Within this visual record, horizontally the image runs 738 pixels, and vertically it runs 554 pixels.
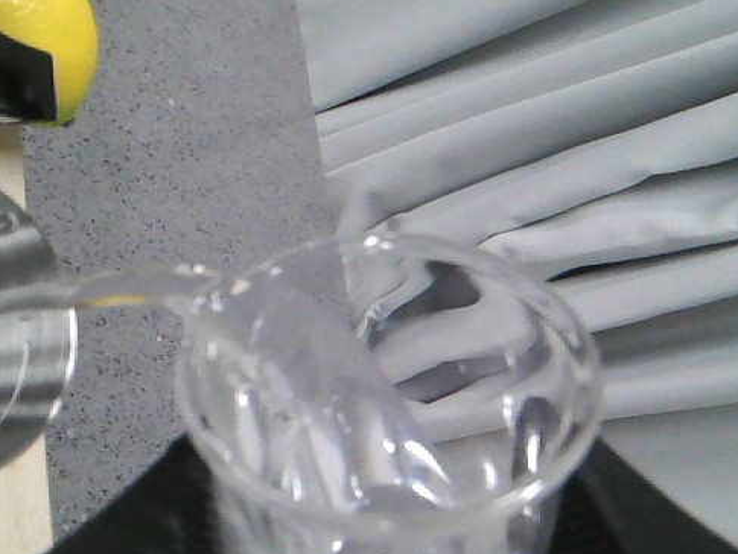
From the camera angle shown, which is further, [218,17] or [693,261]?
[218,17]

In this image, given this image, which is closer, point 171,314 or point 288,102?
point 171,314

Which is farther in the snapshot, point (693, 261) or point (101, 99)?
point (693, 261)

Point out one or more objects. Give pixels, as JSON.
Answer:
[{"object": "clear glass beaker", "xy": [388, 361]}]

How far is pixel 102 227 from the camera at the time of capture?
380mm

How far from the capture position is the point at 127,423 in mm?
368

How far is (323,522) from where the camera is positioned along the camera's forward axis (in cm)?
7.7

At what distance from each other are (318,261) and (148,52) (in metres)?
0.345

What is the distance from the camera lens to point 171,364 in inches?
15.96

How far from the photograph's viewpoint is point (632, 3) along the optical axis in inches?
21.89

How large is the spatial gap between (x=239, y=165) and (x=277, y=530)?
17.39 inches

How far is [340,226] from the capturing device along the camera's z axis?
0.624 metres

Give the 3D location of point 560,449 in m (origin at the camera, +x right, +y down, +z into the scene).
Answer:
(0.024, 0.021, 0.092)

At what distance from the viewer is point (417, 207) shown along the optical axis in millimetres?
607

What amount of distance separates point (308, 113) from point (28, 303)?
51.5cm

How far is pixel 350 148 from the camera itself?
620mm

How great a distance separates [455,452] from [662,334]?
1.377 ft

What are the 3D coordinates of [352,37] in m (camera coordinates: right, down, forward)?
(-0.014, -0.203, 0.628)
